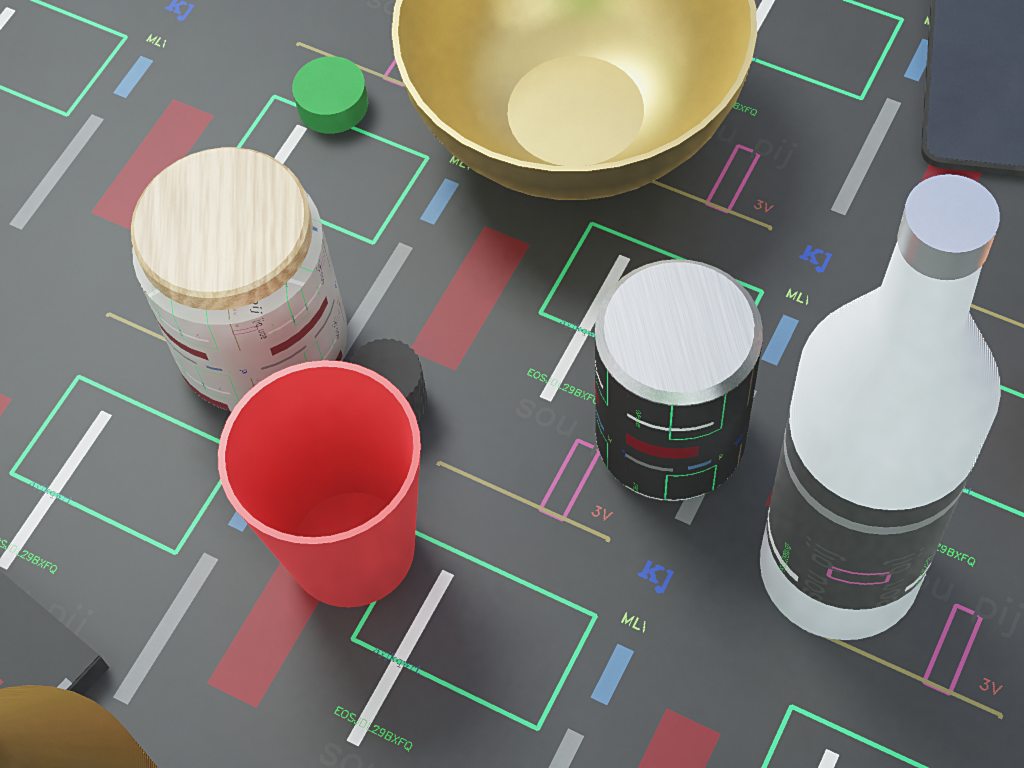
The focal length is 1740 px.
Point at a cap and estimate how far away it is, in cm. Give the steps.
Location: (330, 94)
Edges: (321, 58), (339, 131)
Apparent size = sqrt((339 - 321)**2 + (131 - 58)**2) = 75 px
Physical size ~ 4.3 cm
Distance = focal length * physical size / apparent size = 1740 * 4.3 / 75 = 99.8 cm
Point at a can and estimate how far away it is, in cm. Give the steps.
Location: (675, 378)
Edges: (595, 380), (755, 380)
Apparent size = 755 - 595 = 160 px
Physical size ~ 7.1 cm
Distance = focal length * physical size / apparent size = 1740 * 7.1 / 160 = 77.2 cm
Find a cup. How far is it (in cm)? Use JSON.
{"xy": [327, 477], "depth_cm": 83.6}
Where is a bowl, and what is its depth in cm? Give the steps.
Location: (573, 85)
Edges: (410, 100), (736, 100)
Apparent size = 736 - 410 = 326 px
Physical size ~ 16.2 cm
Distance = focal length * physical size / apparent size = 1740 * 16.2 / 326 = 86.5 cm
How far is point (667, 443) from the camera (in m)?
0.79
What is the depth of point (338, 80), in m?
0.95
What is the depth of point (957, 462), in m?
0.65
